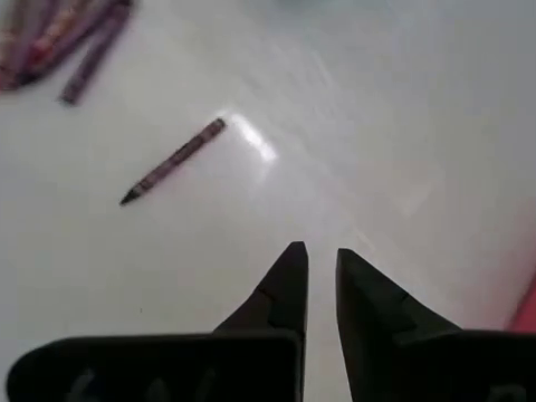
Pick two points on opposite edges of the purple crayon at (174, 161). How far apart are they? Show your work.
True size ≈ 9.5 cm
Endpoints: (121, 204), (224, 121)
Size in the image = √((224 − 121)² + (204 − 121)²) = 132 px
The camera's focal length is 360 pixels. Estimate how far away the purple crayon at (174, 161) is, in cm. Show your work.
Depth = focal length × true size / size in the image = 360 × 9.5 / 132 = 25.9 cm
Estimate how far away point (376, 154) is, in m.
0.29
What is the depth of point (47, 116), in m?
0.25
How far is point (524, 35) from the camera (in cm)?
33.7
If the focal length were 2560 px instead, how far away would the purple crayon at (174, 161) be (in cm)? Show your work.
Depth = focal length × true size / size in the image = 2560 × 9.5 / 132 = 184.2 cm
